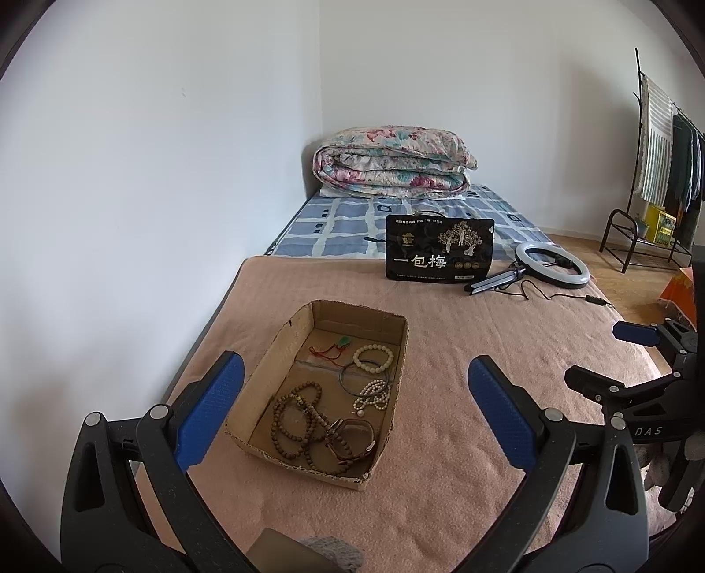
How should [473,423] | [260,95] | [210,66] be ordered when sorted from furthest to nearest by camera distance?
[260,95] > [210,66] > [473,423]

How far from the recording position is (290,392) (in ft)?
1.170

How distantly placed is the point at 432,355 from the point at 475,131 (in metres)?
1.543

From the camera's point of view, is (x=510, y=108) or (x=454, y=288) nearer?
(x=454, y=288)

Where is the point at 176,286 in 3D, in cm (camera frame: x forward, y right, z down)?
(39.7, -30.5, 1.4)

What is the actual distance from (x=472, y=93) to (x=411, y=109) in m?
0.409

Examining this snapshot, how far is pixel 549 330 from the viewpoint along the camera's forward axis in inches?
17.09

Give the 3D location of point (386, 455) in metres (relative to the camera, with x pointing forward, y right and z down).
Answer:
(0.276, 0.039, 0.215)

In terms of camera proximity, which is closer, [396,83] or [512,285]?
[512,285]

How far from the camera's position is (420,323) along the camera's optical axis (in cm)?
48.1

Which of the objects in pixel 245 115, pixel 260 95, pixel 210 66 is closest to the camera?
pixel 210 66

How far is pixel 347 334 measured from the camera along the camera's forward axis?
1.480 ft

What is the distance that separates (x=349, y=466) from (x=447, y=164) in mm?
1174

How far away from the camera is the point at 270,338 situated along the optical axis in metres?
0.450

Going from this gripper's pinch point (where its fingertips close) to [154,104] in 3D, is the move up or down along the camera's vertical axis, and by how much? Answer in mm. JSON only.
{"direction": "up", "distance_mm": 303}

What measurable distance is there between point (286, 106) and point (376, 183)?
51.3cm

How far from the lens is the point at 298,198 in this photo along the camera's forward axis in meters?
1.095

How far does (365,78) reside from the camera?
128.1cm

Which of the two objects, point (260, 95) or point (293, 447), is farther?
point (260, 95)

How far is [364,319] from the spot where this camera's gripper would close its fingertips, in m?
0.303

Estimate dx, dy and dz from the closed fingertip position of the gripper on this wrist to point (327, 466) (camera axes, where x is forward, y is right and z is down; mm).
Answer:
(129, -30, 184)

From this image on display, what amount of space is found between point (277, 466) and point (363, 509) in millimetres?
115

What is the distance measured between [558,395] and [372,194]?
106.0 cm

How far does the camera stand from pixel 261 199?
0.740 metres

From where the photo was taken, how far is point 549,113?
1.209 m

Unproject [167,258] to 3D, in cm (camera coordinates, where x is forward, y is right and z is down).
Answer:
(37.3, -30.7, -3.2)

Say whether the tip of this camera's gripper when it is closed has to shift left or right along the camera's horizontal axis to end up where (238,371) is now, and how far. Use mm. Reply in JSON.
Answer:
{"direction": "left", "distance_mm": 50}
